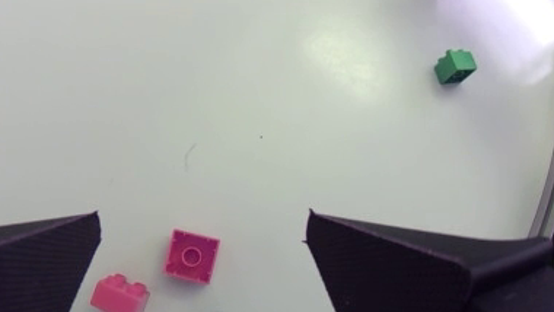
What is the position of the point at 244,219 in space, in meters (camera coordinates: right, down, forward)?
(-0.023, 0.046, 0.238)

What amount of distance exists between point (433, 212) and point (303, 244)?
120 millimetres

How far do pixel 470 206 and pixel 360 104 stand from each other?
0.143 m

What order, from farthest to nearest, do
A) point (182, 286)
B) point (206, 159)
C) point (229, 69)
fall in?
point (229, 69), point (206, 159), point (182, 286)

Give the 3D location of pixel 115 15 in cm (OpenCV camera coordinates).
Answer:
(-14.6, -13.3, 26.3)

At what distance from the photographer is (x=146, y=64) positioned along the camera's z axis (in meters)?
0.255

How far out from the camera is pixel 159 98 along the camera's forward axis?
0.821 ft

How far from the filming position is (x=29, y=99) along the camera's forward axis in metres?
0.231

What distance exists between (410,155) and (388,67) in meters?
0.082

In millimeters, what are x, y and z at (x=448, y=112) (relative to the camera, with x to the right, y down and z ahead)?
(168, -37, 289)

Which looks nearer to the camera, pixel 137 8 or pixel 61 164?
pixel 61 164

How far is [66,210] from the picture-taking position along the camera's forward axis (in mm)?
217

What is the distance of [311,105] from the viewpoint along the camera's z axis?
268 millimetres

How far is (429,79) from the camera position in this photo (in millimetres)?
295

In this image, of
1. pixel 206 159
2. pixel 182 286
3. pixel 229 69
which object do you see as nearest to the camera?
pixel 182 286

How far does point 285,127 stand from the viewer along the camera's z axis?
260 mm

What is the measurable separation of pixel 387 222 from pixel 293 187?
8.3 centimetres

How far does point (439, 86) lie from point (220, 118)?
21.4cm

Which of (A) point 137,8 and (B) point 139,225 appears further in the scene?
(A) point 137,8

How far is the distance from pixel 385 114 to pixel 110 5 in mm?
275

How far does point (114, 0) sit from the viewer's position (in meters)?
0.267

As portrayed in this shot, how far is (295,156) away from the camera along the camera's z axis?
10.05 inches

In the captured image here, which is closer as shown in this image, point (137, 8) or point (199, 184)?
point (199, 184)
